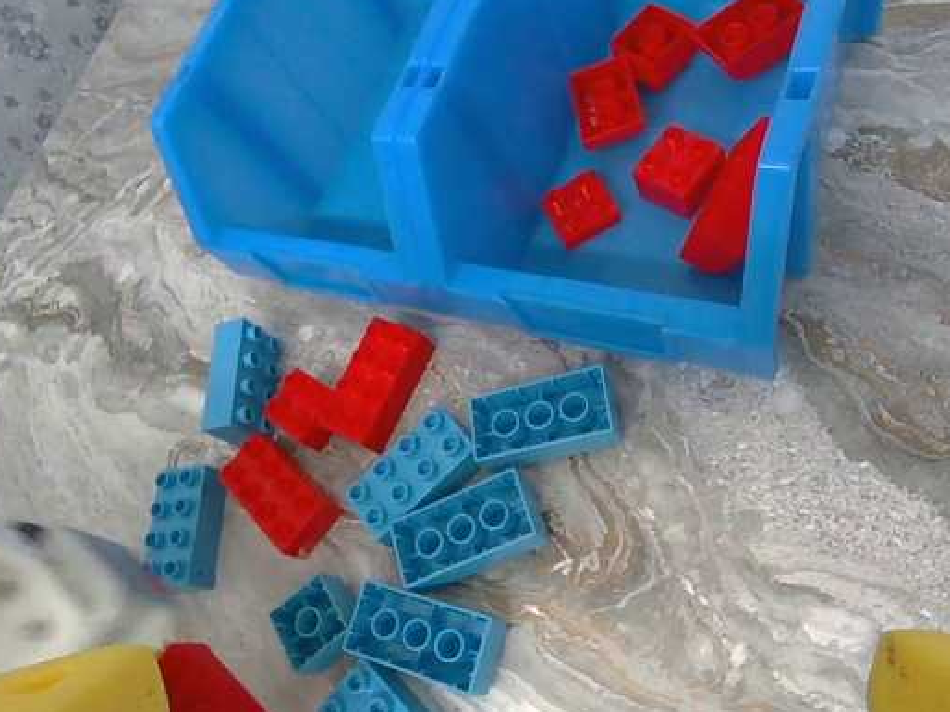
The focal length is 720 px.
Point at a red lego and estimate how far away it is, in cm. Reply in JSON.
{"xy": [751, 32], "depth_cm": 35.3}
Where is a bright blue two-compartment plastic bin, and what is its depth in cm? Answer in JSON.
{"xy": [385, 193], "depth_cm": 30.3}
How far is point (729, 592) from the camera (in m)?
0.28
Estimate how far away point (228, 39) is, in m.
0.37
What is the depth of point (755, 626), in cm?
27.8
